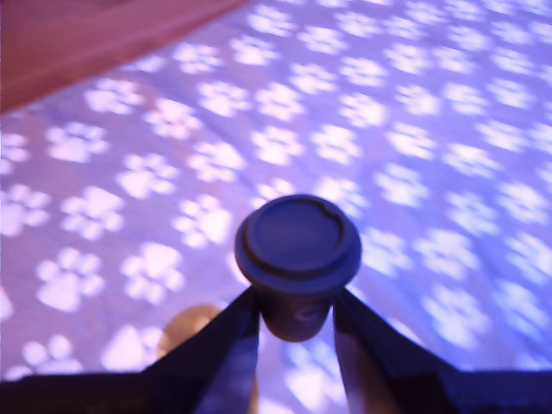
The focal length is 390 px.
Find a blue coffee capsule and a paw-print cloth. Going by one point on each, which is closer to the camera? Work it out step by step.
Blue coffee capsule: at (297, 260), depth ≈ 9.9 cm
Paw-print cloth: at (431, 129), depth ≈ 28.8 cm
Depths: 9.9 < 28.8
Closer to the camera: blue coffee capsule
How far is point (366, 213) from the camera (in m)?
0.25
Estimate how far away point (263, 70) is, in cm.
29.4
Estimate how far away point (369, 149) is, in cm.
27.1
